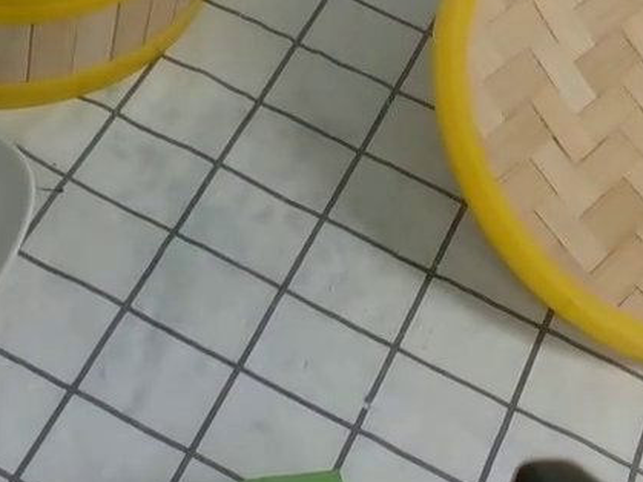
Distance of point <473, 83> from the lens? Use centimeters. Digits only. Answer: 55.2
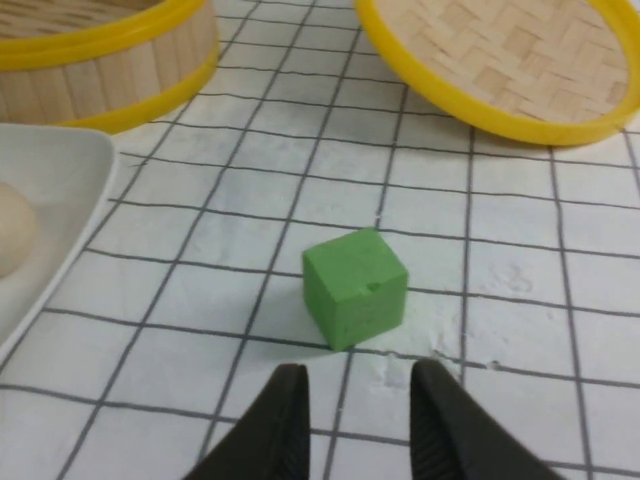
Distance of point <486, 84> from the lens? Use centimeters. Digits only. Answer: 39.1
